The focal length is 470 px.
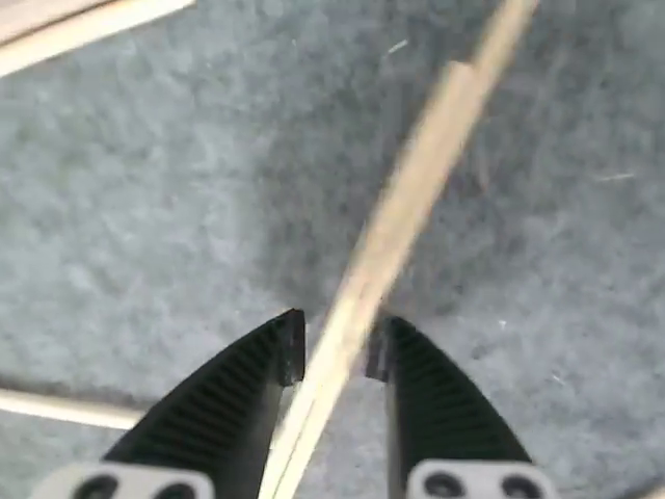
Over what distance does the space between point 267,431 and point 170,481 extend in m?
0.034

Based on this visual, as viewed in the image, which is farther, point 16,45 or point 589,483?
point 589,483

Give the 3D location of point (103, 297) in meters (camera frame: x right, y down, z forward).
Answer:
(-0.067, 0.013, 0.131)

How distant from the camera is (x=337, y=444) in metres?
0.140

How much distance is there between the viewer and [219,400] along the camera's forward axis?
3.72 inches

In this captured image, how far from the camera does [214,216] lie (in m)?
0.121

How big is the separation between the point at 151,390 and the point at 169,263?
41 millimetres

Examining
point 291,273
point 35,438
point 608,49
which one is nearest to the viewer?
point 608,49

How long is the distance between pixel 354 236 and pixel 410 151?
0.025m

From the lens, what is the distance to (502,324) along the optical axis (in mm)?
123

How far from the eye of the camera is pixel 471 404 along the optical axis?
0.094 metres

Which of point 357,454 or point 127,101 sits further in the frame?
point 357,454

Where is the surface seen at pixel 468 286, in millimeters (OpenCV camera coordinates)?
(32, 9, 121)

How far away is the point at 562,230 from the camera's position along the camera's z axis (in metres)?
0.114

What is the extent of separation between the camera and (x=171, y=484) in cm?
7.1

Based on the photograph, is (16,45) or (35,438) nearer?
(16,45)

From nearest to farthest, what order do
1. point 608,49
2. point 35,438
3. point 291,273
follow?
point 608,49
point 291,273
point 35,438

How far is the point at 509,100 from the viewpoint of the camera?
0.106 m

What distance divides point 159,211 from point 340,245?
0.157 ft

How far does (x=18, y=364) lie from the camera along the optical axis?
14.1 cm

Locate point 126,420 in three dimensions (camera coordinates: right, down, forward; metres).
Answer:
(-0.065, 0.051, 0.140)
